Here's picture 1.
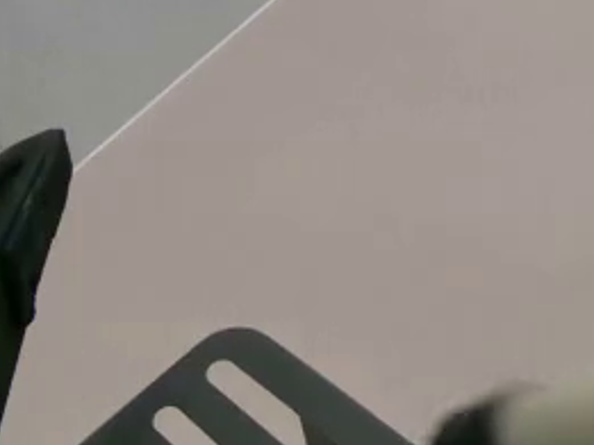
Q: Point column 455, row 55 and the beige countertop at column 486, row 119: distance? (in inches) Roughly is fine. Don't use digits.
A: Five inches.
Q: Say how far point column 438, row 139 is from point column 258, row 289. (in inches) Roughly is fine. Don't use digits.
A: Nine inches.
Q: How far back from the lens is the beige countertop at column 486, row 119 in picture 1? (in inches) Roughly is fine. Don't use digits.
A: Twenty-six inches.
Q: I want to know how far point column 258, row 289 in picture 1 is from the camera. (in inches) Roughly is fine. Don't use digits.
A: Twenty-one inches.
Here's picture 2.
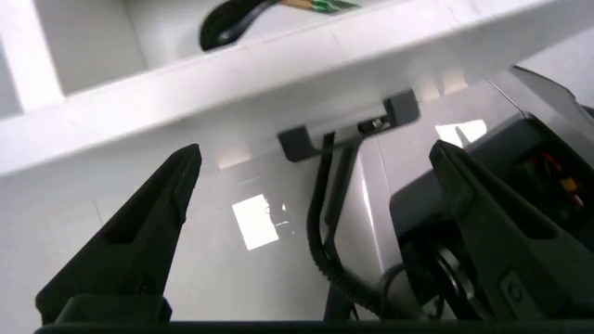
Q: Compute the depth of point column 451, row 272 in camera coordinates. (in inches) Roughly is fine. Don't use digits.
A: Seventeen inches.
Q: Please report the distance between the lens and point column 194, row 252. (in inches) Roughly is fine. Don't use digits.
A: Twenty-two inches.
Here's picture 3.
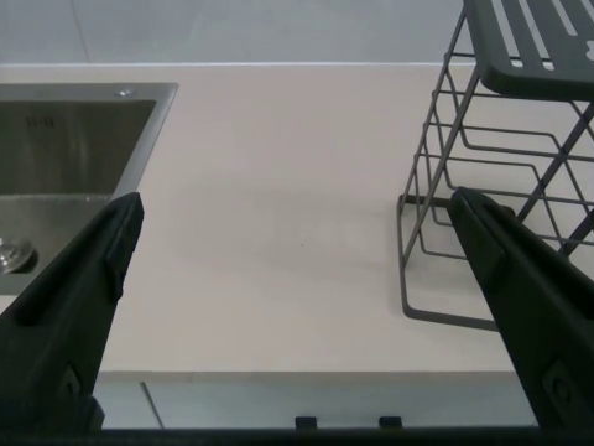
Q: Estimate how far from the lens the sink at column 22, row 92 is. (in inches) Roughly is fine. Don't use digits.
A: Twenty-three inches.
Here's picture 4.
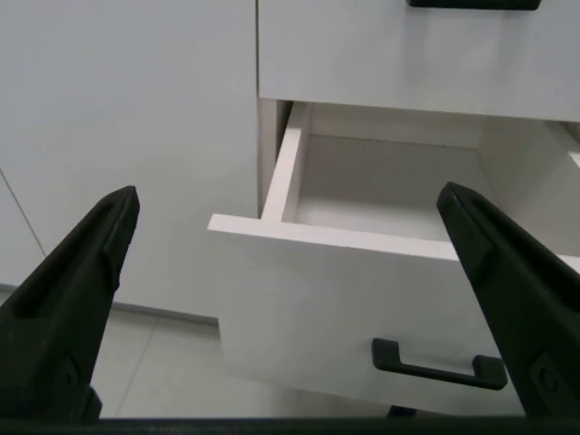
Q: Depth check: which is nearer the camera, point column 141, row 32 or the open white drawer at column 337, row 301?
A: The open white drawer at column 337, row 301.
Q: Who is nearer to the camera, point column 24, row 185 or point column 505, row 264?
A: Point column 505, row 264.
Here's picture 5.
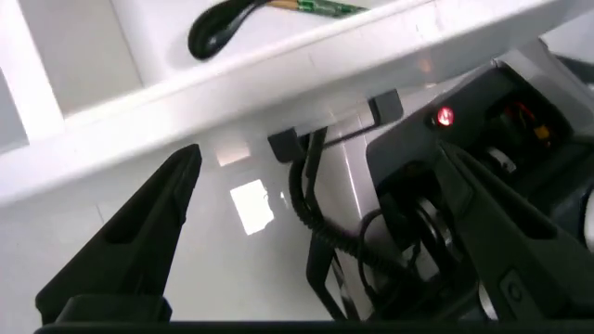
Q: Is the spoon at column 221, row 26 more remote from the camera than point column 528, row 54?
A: No.
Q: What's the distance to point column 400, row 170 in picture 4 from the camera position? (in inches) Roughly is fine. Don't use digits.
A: Twenty-four inches.
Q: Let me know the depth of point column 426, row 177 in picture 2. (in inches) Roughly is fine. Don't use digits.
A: Sixteen inches.
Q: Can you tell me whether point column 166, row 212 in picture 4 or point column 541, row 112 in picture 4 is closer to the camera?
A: Point column 541, row 112 in picture 4.
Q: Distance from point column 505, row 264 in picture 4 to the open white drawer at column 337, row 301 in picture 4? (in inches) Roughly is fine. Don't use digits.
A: Seven inches.
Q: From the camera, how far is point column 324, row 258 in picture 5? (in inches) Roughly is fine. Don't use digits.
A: Seventeen inches.
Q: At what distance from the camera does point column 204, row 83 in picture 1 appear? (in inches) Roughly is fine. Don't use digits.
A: Thirty-three inches.
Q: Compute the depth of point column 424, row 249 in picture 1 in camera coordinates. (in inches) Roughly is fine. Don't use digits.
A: Twenty-one inches.
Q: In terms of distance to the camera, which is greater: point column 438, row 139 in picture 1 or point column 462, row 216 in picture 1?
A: Point column 438, row 139 in picture 1.
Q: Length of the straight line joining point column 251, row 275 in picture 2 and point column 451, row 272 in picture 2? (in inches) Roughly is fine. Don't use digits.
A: Thirteen inches.
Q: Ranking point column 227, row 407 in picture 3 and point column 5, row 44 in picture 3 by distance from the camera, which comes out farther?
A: Point column 5, row 44 in picture 3.
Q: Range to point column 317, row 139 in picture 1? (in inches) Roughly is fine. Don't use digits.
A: Twenty-seven inches.
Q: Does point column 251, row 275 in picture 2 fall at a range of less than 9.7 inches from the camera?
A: No.
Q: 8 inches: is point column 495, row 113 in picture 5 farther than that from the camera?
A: Yes.
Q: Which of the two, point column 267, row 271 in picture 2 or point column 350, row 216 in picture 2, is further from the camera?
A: Point column 267, row 271 in picture 2.
